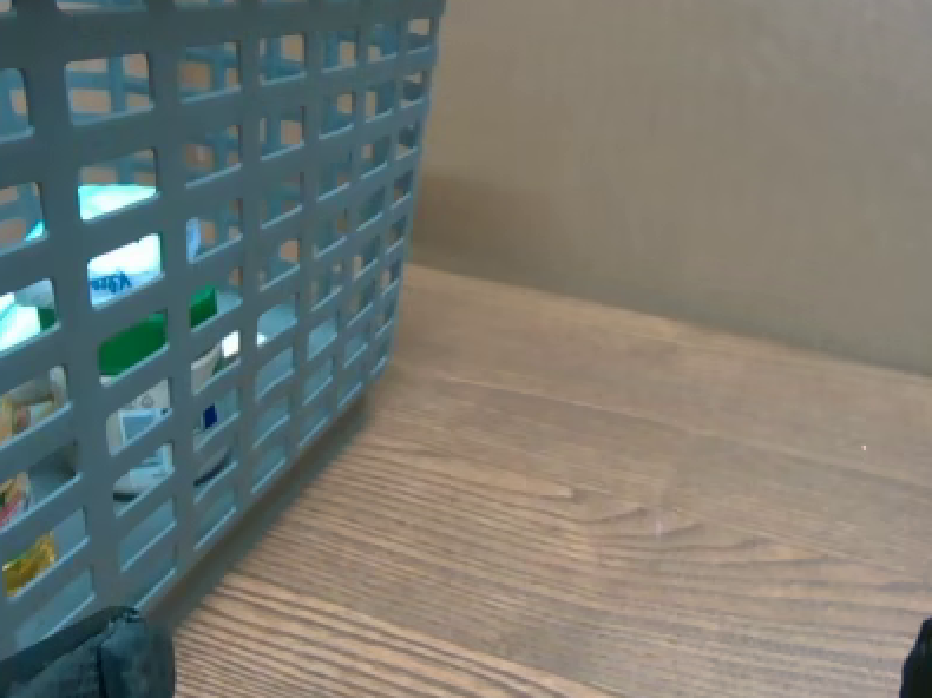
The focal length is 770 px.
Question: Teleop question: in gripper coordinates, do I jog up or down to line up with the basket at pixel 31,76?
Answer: Up.

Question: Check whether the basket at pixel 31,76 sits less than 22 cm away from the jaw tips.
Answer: Yes.

